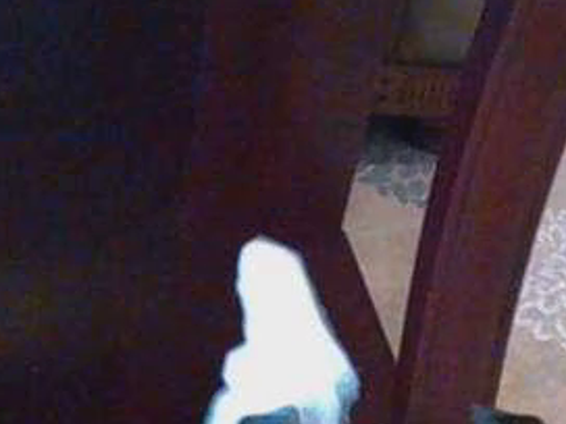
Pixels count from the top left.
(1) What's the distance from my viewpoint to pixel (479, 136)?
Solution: 47.1 centimeters
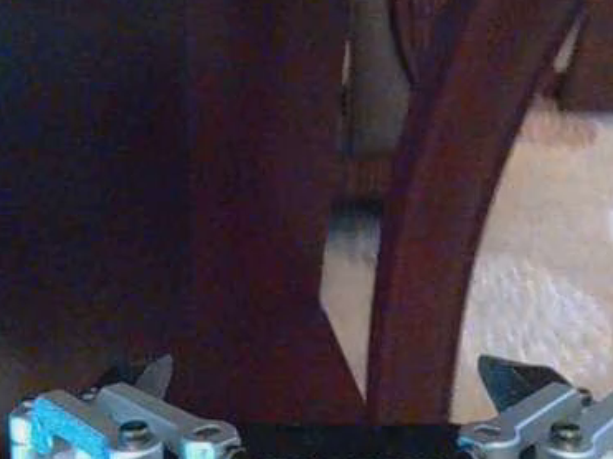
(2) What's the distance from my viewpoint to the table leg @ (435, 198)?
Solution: 43.0 centimeters
